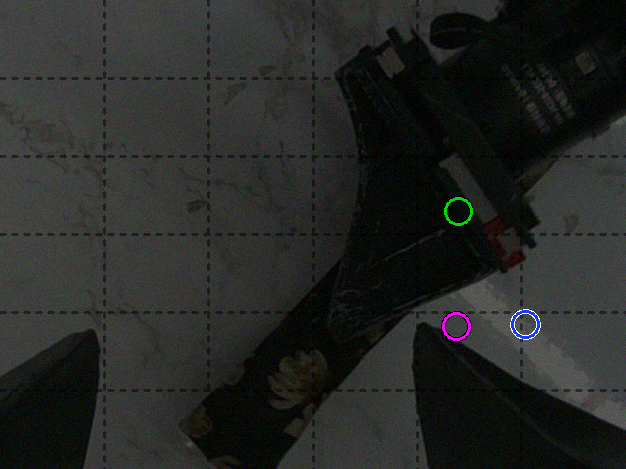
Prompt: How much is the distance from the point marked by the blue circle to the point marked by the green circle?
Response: 0.112 m.

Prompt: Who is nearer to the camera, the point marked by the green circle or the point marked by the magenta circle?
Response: The point marked by the green circle.

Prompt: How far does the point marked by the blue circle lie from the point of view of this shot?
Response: 0.335 m.

